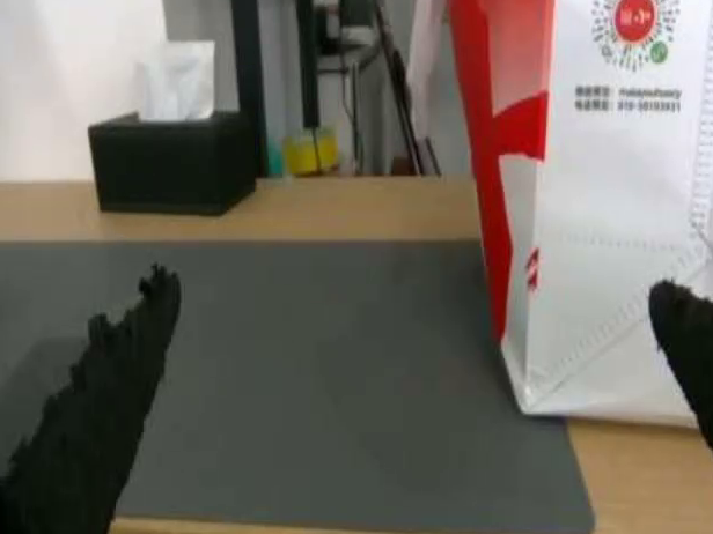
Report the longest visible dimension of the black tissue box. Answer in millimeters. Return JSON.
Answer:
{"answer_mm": 230}
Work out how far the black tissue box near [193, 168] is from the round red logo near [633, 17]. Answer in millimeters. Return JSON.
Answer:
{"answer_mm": 593}
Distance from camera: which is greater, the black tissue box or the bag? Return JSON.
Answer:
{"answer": "black tissue box"}
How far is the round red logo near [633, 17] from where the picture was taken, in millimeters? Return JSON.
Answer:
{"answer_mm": 322}
